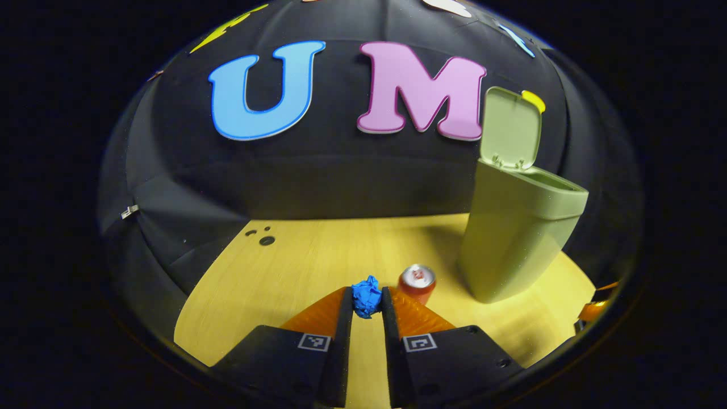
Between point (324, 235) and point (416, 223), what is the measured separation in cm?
30.3

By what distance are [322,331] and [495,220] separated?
31.7 cm

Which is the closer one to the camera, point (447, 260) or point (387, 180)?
point (447, 260)

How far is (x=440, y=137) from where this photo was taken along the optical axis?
421 mm

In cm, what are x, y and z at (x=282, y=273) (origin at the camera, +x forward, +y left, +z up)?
(38.5, 19.6, -17.0)

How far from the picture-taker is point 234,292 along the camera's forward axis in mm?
306

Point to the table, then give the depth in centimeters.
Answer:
(295, 267), 40.8 centimeters

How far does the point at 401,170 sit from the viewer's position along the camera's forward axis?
0.487 meters

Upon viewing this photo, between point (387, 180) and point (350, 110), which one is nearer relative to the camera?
point (350, 110)

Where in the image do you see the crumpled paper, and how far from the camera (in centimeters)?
[366, 296], 12.4 centimeters

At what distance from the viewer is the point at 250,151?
402 millimetres

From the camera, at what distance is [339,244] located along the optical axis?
0.498m

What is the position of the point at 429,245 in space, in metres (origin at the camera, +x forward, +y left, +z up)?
(0.485, -0.186, -0.108)

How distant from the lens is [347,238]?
52.4cm

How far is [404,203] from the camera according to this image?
568 mm

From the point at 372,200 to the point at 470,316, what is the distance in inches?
17.42

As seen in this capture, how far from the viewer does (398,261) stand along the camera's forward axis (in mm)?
429

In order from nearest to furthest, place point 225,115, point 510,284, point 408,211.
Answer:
point 510,284, point 225,115, point 408,211

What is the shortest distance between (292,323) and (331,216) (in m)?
0.515
